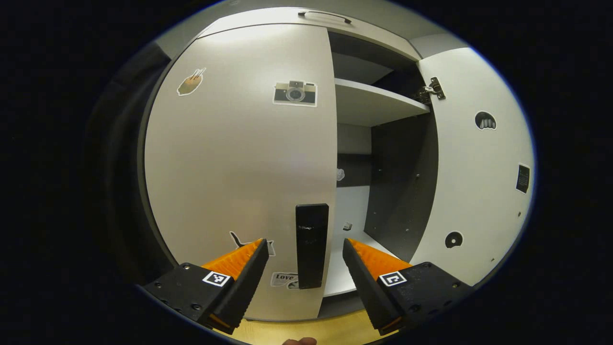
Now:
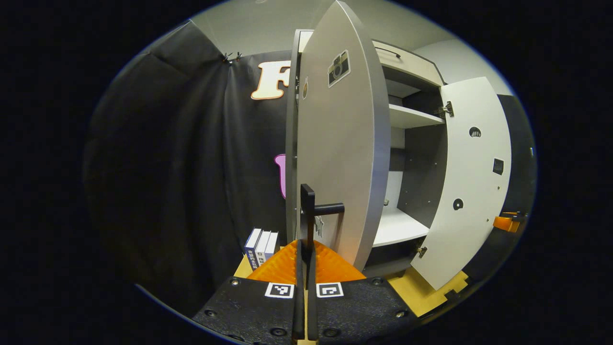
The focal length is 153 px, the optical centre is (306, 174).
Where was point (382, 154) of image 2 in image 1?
moved
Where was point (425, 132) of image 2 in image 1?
[401, 129]
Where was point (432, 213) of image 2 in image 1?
[412, 247]
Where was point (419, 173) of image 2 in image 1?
[393, 189]
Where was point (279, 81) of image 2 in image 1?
hidden
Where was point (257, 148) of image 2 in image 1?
hidden
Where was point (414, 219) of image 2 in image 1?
[387, 250]
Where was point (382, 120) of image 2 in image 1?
moved
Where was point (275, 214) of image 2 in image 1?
hidden
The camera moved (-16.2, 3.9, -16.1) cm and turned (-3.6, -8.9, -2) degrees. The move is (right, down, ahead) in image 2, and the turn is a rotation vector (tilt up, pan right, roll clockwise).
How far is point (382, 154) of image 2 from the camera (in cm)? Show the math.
Same point in image 1: it moved, so can't triangulate
Depth by eye ≈ 8.6 cm
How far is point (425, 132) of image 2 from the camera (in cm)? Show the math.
Same point in image 1: (401, 129)
Lens distortion: too large to triangulate
Depth by eye ≈ 44.2 cm
